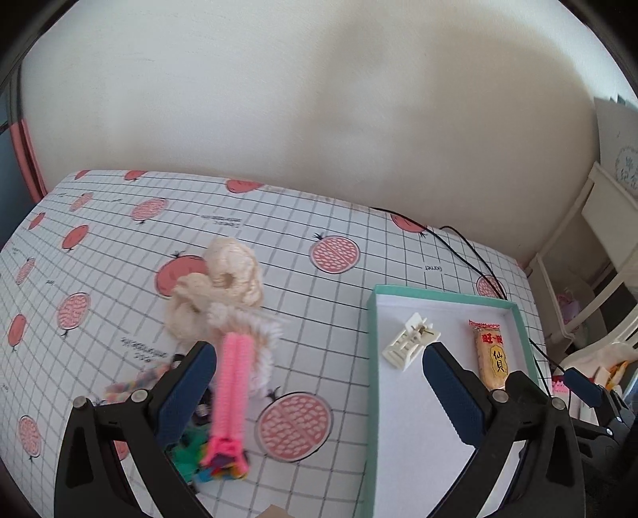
What's the distance to the surface at (360, 341) from the camera position? In millimeters, please.
245 mm
Find the distance between the surface at (187, 236) and the camera. In millimeters, please.
307 mm
The surface at (135, 429) and the surface at (507, 155): which is further from the camera?
The surface at (507, 155)
Give me the range from the camera to the surface at (393, 201). In millimeters, please.
444 mm
